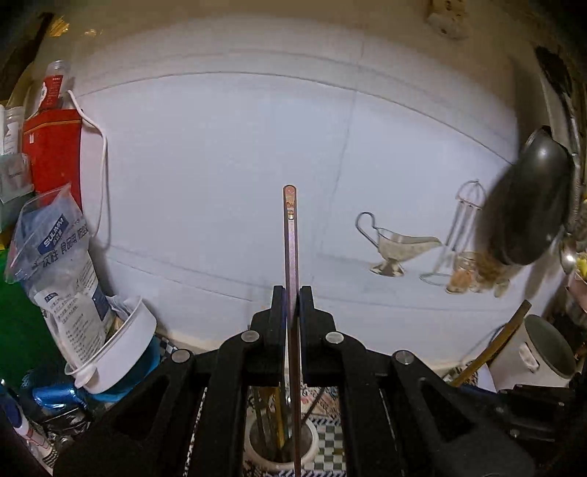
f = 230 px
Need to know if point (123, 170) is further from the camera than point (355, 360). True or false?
True
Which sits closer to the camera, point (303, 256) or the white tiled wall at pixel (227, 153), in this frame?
The white tiled wall at pixel (227, 153)
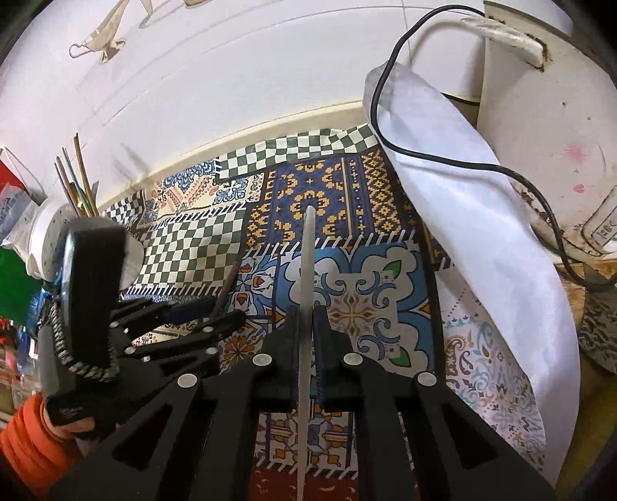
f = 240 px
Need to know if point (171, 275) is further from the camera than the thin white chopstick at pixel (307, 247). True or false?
True
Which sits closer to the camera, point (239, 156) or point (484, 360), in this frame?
Point (484, 360)
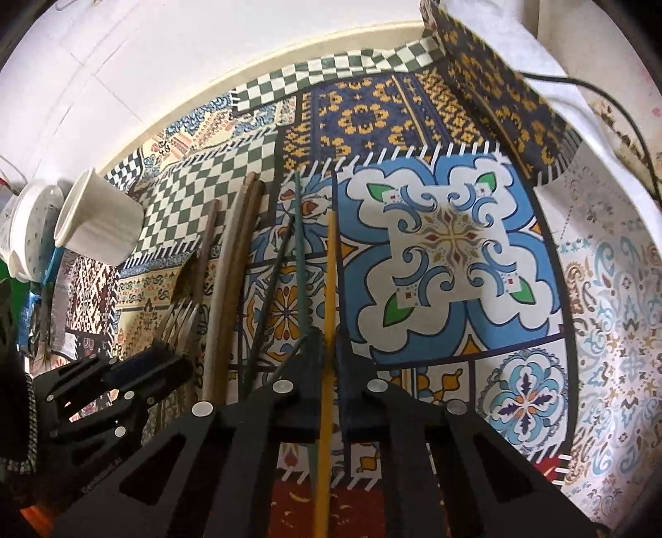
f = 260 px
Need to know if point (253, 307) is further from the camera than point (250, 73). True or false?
False
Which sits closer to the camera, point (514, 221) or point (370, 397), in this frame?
Point (370, 397)
